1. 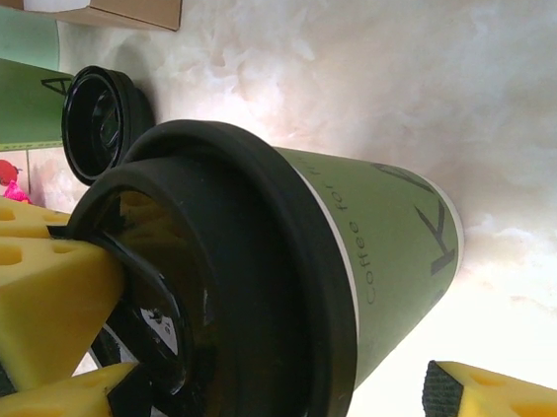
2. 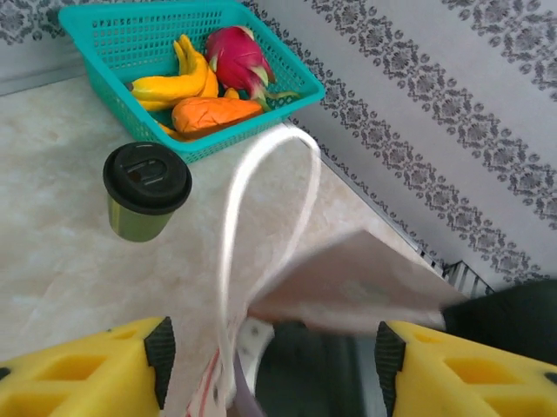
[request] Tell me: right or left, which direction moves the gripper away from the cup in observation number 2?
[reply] right
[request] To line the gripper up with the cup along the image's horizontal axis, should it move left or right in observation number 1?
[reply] left
